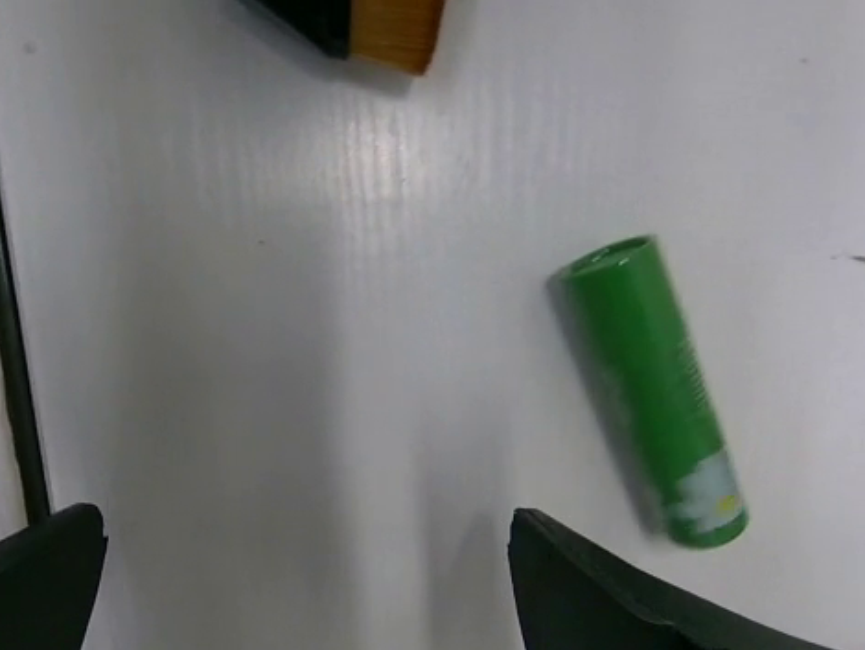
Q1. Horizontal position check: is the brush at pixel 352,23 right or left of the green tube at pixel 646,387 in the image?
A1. Left.

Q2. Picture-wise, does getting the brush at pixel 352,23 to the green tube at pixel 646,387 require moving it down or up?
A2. Down.

